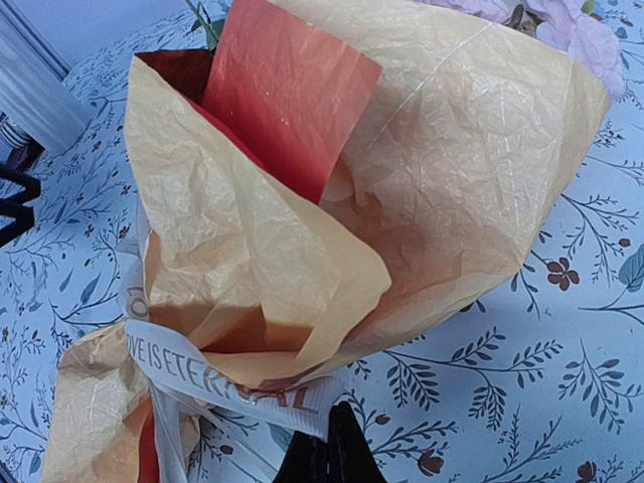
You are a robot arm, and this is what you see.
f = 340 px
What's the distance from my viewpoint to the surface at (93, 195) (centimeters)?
29.6cm.
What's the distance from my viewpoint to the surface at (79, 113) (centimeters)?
36.9cm.
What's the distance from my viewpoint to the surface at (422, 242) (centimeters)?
13.2cm.
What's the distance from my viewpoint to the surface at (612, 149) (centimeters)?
16.8cm.
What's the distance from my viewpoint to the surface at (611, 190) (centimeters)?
15.8cm.
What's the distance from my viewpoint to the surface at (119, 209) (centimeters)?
27.0cm.
